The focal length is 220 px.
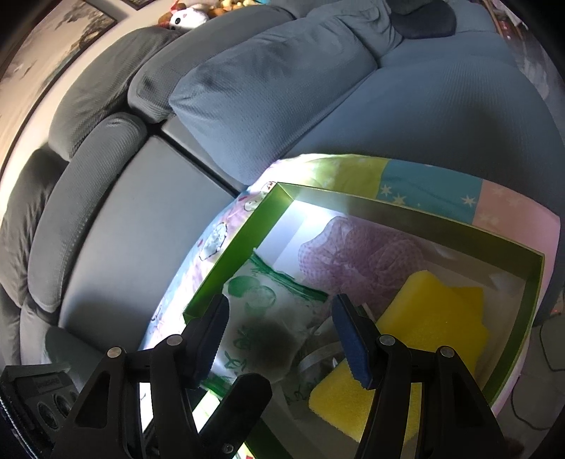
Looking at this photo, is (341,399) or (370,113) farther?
(370,113)

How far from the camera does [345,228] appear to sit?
196 millimetres

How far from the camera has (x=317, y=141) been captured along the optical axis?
1.450ft

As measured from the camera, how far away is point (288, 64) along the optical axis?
0.42 m

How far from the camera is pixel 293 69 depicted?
0.42 metres

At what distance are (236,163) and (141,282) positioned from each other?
45.0cm

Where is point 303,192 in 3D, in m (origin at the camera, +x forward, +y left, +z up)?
(0.239, -0.025, 0.056)

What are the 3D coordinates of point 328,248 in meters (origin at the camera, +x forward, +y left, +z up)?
(0.195, -0.043, -0.005)

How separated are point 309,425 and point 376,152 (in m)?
0.37

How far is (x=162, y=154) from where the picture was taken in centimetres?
53.6

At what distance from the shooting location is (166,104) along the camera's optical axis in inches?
18.65

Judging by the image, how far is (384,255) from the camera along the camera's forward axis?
164mm

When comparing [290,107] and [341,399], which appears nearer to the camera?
[341,399]

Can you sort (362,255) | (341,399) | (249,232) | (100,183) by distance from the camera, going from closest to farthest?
1. (341,399)
2. (362,255)
3. (249,232)
4. (100,183)

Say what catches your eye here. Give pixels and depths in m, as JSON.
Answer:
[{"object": "yellow sponge", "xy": [434, 317], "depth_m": 0.096}]

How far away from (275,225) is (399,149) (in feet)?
0.73

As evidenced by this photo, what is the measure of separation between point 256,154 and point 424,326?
47.0 cm

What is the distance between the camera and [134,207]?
52.5 centimetres
